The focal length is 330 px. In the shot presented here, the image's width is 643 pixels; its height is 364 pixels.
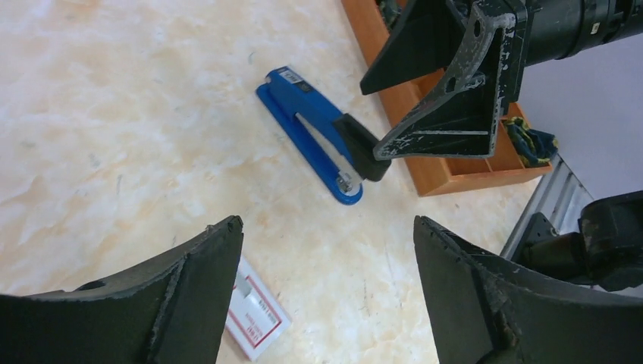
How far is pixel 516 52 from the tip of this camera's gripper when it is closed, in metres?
0.13

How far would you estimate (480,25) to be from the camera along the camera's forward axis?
0.521 ft

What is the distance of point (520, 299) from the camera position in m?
0.07

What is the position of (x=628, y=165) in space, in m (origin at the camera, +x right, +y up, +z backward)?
(0.546, 0.030, -0.586)

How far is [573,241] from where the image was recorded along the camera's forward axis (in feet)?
1.28

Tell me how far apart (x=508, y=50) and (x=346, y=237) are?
0.684 feet

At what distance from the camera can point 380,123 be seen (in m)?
0.41

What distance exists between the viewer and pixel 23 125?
8.73 inches

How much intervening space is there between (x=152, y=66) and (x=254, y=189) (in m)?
0.14

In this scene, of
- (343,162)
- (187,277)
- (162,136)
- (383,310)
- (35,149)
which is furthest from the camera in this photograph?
(343,162)

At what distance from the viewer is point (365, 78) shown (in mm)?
283

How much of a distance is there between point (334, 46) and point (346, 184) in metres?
0.21

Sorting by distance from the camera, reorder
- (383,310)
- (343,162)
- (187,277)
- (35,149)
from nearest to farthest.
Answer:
1. (187,277)
2. (35,149)
3. (383,310)
4. (343,162)

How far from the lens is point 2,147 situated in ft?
0.69

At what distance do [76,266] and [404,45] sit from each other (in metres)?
0.28

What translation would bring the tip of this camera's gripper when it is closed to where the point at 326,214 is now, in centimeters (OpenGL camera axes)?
(0.0, -1.2, -16.7)

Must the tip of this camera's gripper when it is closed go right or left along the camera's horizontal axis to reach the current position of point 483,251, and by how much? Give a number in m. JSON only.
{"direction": "right", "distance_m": 0.049}

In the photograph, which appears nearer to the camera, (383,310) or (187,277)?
(187,277)

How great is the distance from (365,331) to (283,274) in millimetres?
90

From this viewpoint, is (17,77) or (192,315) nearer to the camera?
(192,315)

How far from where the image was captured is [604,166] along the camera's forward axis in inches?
24.01

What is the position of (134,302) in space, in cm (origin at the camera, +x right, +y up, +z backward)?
(-3.9, -2.5, -6.6)

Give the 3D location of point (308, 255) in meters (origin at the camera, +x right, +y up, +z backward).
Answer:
(-0.016, -0.065, -0.289)

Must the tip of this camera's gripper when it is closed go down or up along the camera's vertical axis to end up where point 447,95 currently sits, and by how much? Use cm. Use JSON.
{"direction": "up", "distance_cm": 6.9}

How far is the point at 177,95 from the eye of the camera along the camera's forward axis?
0.948 ft

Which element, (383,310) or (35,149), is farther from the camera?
(383,310)

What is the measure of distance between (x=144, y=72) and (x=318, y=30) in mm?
234
